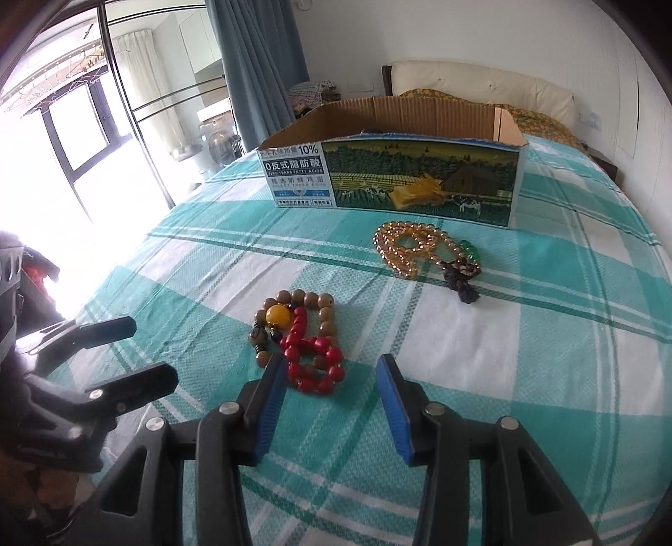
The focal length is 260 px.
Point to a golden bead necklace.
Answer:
(405, 248)

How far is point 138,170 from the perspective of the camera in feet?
6.700

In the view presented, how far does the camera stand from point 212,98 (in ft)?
6.267

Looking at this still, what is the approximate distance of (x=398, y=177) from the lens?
8.68 inches

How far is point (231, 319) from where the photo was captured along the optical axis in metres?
0.197

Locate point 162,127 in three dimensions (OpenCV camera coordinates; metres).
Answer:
(-1.950, -1.887, 2.054)

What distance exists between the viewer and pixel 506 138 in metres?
0.230

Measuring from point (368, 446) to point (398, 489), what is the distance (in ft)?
0.097

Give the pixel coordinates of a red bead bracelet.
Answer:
[315,364]

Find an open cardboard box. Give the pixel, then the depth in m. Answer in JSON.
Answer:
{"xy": [420, 177], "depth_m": 0.210}

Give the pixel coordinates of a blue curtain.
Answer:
(256, 63)

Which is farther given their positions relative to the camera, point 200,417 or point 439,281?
point 439,281

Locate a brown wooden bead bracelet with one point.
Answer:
(311,304)

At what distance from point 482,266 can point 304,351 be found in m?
0.152

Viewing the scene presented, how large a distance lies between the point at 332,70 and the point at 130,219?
262.9 cm

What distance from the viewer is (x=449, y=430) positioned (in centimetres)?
5.8

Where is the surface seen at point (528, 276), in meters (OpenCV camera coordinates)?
(0.160, -0.012, 0.164)

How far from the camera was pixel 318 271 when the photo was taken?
0.706 ft

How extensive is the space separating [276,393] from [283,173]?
250 mm

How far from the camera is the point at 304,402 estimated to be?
0.141 m

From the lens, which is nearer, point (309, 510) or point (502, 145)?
point (309, 510)

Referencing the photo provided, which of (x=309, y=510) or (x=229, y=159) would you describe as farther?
(x=229, y=159)
